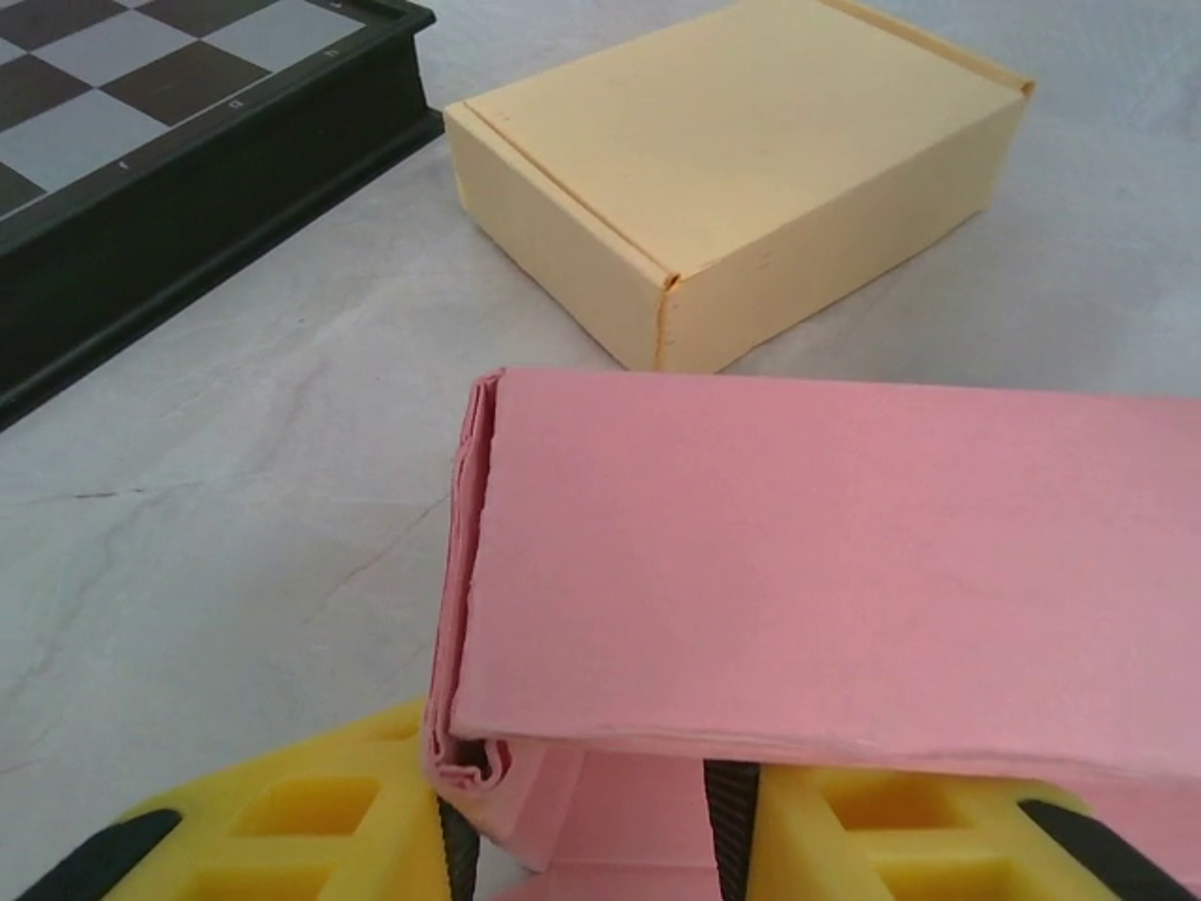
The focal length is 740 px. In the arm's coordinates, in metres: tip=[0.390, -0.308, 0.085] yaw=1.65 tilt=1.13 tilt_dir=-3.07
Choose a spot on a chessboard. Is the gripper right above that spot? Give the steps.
Chessboard: at (147, 107)
Spot straight below the gripper: (596, 731)
Offset right in the picture ~ -0.139 m
Offset up in the picture ~ 0.199 m
Picture right, in the arm's axes = (cos(yaw), sin(yaw)) = (cos(1.65), sin(1.65)) = (-0.079, 0.997)
Picture up, in the arm's axes = (-sin(yaw), cos(yaw)) = (-0.997, -0.079)
Move = offset right * picture right + offset up * picture up = -0.139 * (-0.079, 0.997) + 0.199 * (-0.997, -0.079) = (-0.187, -0.154) m
Target = tip + move = (0.390, -0.308) + (-0.187, -0.154) = (0.203, -0.462) m
Distance to move = sqrt((-0.187)**2 + (-0.154)**2) = 0.242 m
Lined up (within 0.02 m)? 0.242 >= 0.02, so no
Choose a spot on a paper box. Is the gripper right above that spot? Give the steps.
Paper box: at (832, 573)
Spot straight below the gripper: (596, 731)
Offset right in the picture ~ 0.021 m
Offset up in the picture ~ 0.003 m
Picture right, in the arm's axes = (cos(yaw), sin(yaw)) = (cos(1.65), sin(1.65)) = (-0.079, 0.997)
Picture up, in the arm's axes = (-sin(yaw), cos(yaw)) = (-0.997, -0.079)
Move = offset right * picture right + offset up * picture up = 0.021 * (-0.079, 0.997) + 0.003 * (-0.997, -0.079) = (-0.005, 0.021) m
Target = tip + move = (0.390, -0.308) + (-0.005, 0.021) = (0.385, -0.287) m
Distance to move = sqrt((-0.005)**2 + 0.021**2) = 0.022 m
Lined up (within 0.02 m)? 0.022 >= 0.02, so no
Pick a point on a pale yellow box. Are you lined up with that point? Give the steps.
Pale yellow box: at (706, 179)
Spot straight below the gripper: (596, 731)
Offset right in the picture ~ 0.031 m
Offset up in the picture ~ 0.152 m
Picture right, in the arm's axes = (cos(yaw), sin(yaw)) = (cos(1.65), sin(1.65)) = (-0.079, 0.997)
Picture up, in the arm's axes = (-sin(yaw), cos(yaw)) = (-0.997, -0.079)
Move = offset right * picture right + offset up * picture up = 0.031 * (-0.079, 0.997) + 0.152 * (-0.997, -0.079) = (-0.154, 0.019) m
Target = tip + move = (0.390, -0.308) + (-0.154, 0.019) = (0.236, -0.289) m
Distance to move = sqrt((-0.154)**2 + 0.019**2) = 0.155 m
Lined up (within 0.02 m)? 0.155 >= 0.02, so no
